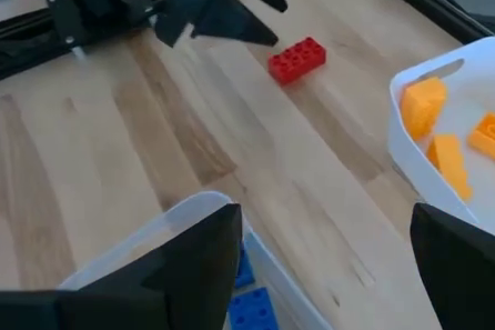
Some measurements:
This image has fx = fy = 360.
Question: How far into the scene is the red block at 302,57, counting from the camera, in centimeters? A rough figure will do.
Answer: 42 centimeters

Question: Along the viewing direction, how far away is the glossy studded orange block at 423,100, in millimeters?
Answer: 314 millimeters

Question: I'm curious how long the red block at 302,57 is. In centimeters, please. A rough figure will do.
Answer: 7 centimeters

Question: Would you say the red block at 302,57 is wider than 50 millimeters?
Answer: No

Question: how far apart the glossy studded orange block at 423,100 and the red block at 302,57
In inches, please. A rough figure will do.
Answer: 6 inches

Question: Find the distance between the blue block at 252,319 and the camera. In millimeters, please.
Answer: 257 millimeters

